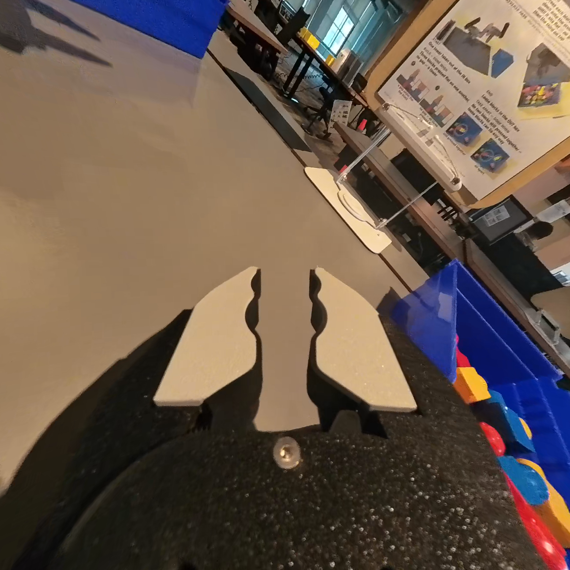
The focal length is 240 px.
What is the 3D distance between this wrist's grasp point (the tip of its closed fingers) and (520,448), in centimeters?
29.8

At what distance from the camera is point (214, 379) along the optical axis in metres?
0.067

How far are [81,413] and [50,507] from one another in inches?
3.74

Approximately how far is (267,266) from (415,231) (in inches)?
63.14

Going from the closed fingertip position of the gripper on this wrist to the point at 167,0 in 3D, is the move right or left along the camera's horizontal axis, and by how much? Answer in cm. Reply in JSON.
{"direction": "left", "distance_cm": 18.2}

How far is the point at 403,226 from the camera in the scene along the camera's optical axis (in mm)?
1613

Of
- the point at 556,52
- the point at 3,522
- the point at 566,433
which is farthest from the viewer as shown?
the point at 556,52

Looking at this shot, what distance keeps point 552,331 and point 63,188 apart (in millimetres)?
2267

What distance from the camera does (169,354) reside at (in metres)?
0.073

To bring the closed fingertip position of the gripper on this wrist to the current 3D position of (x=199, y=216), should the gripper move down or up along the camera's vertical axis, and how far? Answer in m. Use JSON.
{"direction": "up", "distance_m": 0.057}

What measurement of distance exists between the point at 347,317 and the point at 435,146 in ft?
1.692

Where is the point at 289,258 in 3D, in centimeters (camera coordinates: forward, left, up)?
(28.9, -0.5, 3.2)

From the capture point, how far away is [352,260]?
15.31 inches

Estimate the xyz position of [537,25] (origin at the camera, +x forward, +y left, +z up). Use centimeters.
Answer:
(36.6, -38.6, 39.8)

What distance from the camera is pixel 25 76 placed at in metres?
0.207

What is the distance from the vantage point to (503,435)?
0.236m

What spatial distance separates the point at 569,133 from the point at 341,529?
61.1cm

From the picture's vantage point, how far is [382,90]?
0.460 metres

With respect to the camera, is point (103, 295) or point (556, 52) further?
point (556, 52)

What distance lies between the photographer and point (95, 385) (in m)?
0.126

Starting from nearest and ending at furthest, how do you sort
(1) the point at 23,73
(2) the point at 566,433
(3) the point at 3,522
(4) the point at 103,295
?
(3) the point at 3,522, (4) the point at 103,295, (1) the point at 23,73, (2) the point at 566,433

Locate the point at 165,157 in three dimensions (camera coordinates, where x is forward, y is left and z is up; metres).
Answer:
(0.256, 0.127, 0.136)

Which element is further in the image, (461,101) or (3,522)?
(461,101)

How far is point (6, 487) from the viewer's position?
0.308ft

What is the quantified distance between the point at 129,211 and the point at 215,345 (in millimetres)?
176

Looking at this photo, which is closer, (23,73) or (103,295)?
(103,295)

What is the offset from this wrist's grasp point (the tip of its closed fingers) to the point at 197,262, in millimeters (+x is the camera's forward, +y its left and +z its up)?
(64, 75, 9)
